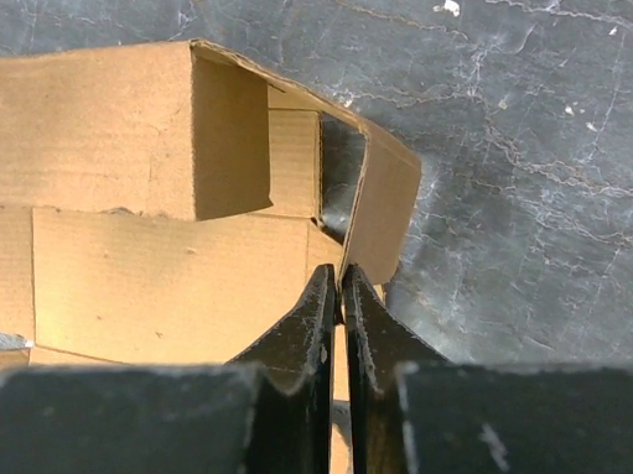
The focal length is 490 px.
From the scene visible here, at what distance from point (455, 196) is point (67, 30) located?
0.221 meters

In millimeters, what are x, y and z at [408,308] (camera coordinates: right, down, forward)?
(42, 32, 219)

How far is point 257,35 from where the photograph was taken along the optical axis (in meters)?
0.225

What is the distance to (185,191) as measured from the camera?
0.142 m

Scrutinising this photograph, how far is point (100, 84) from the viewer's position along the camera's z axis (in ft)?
0.483

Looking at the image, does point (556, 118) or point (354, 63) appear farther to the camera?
point (354, 63)

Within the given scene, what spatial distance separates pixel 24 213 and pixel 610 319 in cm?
29.8

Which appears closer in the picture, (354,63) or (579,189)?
(579,189)

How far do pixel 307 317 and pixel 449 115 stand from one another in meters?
0.133

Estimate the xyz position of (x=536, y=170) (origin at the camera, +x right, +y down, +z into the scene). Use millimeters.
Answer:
(90, -27, 192)

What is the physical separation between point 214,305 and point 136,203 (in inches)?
4.08

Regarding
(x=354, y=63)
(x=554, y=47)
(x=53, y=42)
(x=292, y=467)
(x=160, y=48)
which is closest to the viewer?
(x=292, y=467)

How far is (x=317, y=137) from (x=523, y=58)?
0.092 metres

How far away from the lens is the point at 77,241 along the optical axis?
0.268 m

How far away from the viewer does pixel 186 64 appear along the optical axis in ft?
0.440

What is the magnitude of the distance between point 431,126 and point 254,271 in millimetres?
106

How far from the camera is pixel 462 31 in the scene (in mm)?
194

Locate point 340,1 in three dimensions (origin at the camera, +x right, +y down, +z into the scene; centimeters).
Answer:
(1.0, -10.4, 21.0)

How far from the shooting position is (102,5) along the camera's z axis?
0.825 feet

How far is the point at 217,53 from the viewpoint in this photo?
135mm

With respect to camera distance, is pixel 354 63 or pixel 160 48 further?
pixel 354 63

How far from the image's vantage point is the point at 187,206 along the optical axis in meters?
0.143

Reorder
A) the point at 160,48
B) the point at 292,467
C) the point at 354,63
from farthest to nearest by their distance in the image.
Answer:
1. the point at 354,63
2. the point at 160,48
3. the point at 292,467
